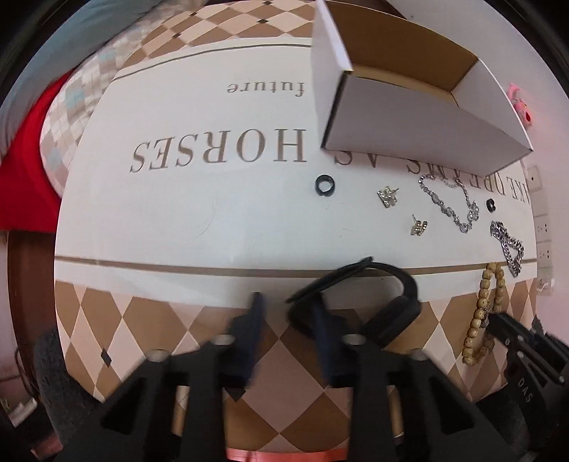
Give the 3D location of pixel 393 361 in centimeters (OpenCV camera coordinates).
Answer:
(4.1, 4.6, 6.7)

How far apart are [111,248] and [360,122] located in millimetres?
196

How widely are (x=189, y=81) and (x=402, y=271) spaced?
24.2cm

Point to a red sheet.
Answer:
(21, 171)

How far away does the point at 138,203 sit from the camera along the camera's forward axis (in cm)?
13.6

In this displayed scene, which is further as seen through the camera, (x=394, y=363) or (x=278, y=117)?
(x=278, y=117)

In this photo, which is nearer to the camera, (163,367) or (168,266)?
(163,367)

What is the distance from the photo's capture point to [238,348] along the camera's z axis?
7.7 centimetres

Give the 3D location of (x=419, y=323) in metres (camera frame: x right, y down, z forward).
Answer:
(0.096, 0.059, 0.128)

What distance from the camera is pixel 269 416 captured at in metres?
0.12

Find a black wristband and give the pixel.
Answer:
(388, 302)

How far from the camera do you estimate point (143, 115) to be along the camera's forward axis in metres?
0.15

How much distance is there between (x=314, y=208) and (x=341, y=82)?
3.09 inches

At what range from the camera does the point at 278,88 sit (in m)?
0.15

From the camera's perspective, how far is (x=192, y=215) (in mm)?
135

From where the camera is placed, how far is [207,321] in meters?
0.13

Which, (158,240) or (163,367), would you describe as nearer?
(163,367)

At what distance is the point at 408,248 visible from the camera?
0.14 m

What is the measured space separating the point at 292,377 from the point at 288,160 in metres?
0.14
